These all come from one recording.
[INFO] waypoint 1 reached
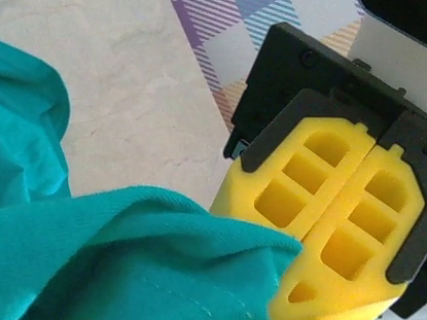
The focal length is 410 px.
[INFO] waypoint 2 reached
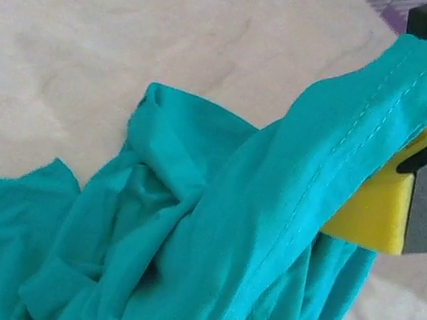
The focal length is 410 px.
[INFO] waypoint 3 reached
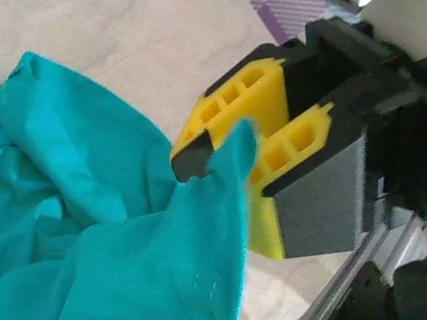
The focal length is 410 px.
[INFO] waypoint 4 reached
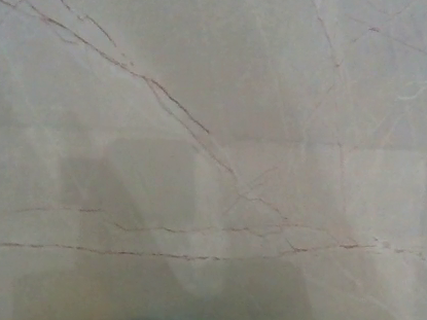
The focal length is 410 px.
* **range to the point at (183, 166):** 95 mm
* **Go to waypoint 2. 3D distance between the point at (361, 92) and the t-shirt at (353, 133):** 12 mm
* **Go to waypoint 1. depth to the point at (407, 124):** 117 mm
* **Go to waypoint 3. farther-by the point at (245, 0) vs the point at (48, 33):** 272 mm
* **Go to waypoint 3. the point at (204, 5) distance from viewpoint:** 632 mm
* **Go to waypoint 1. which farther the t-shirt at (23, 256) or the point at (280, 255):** the point at (280, 255)
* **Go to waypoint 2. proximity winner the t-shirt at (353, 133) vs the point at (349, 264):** the t-shirt at (353, 133)
